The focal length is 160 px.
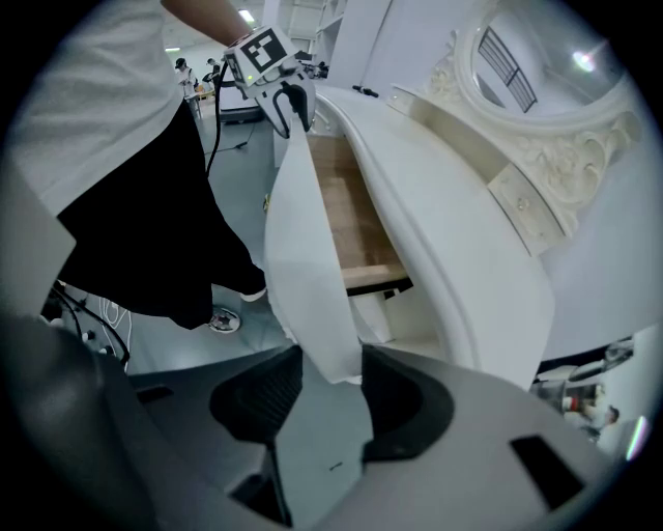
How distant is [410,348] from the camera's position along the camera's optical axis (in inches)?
5.92

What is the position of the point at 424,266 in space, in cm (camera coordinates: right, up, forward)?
(5.9, 0.1, 9.4)

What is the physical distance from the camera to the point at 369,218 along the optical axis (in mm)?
286

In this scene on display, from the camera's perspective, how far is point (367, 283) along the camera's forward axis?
0.154m

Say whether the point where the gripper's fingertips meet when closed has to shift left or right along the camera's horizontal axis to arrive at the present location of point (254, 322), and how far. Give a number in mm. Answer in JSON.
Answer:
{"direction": "left", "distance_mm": 403}

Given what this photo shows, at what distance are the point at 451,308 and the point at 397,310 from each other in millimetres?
132

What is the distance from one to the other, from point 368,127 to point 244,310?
2.882 ft

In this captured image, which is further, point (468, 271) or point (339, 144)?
point (339, 144)

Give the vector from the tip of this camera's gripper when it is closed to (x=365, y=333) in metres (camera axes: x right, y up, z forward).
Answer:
(0.059, -0.056, 0.139)

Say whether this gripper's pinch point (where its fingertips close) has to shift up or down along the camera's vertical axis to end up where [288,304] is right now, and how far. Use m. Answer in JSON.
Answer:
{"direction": "up", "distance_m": 0.030}

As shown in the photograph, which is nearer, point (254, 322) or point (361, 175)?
point (361, 175)

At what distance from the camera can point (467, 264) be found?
9.4cm

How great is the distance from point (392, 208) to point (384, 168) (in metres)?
0.046

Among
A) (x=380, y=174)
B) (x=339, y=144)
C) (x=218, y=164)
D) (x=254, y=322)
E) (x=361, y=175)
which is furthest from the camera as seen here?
(x=218, y=164)

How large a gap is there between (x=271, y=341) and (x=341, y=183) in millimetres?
762

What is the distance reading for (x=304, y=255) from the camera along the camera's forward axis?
0.100 meters

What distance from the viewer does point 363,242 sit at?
0.850 feet

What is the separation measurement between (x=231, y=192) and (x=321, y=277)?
4.586ft

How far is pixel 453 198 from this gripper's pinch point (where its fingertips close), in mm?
189

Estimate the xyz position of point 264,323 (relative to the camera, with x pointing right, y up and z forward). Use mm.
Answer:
(-357, -285, 744)

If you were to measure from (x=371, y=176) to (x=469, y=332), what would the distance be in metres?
0.143

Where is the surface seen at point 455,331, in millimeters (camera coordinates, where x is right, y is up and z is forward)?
(75, -39, 78)

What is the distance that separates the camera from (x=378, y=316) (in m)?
0.229

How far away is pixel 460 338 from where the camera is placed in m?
0.075

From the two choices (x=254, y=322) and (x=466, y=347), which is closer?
(x=466, y=347)

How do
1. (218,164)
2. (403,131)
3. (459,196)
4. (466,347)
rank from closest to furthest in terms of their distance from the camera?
(466,347) < (459,196) < (403,131) < (218,164)

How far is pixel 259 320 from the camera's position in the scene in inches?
29.18
